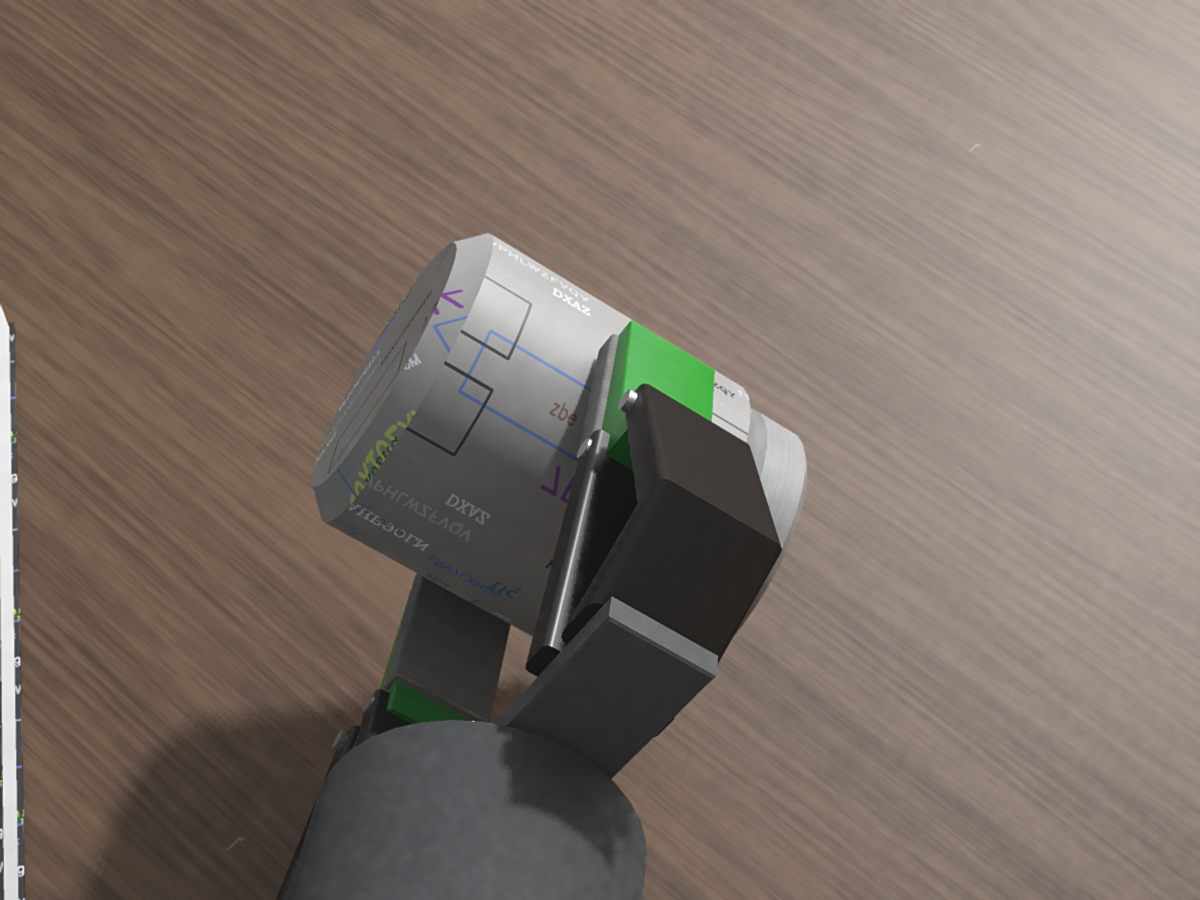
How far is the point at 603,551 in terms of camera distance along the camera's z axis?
1.169 ft

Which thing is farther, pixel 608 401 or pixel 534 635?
pixel 608 401

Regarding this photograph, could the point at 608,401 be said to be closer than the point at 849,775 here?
Yes

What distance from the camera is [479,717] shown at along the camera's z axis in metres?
0.435

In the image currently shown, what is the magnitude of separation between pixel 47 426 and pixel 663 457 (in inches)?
10.61

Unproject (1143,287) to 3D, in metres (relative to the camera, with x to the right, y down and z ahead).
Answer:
(0.168, -0.050, 0.586)

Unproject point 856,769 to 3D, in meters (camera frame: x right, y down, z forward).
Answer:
(0.067, 0.083, 0.490)

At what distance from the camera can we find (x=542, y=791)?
1.078 ft

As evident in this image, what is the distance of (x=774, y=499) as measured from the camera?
42.9 cm

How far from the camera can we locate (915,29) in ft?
2.129

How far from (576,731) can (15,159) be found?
353 millimetres

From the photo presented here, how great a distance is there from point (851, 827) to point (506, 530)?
0.134m

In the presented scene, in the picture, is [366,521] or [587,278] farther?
[587,278]

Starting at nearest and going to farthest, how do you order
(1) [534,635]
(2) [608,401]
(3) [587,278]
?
(1) [534,635], (2) [608,401], (3) [587,278]

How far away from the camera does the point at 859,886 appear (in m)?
0.472

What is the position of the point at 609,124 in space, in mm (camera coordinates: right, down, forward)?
(3, -107, 619)

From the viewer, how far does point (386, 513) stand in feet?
1.356

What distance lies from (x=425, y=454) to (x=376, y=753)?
0.278 feet

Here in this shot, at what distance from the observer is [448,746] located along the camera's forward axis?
0.333 metres

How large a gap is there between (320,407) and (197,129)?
121 mm

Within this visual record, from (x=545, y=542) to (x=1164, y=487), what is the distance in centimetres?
21.7

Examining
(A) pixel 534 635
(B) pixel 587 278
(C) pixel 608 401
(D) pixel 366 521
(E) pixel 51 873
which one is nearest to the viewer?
(A) pixel 534 635

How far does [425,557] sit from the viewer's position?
16.64 inches
